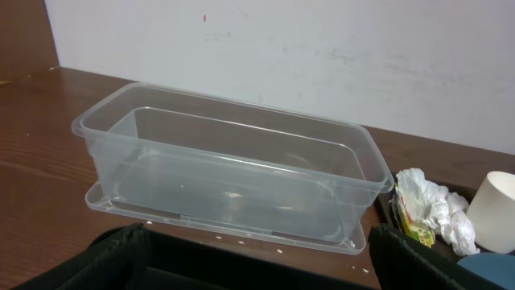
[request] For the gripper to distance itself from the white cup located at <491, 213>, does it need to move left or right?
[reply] left
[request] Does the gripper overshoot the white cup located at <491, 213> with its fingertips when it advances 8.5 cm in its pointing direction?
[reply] nope
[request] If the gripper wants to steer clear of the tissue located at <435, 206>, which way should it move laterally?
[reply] left
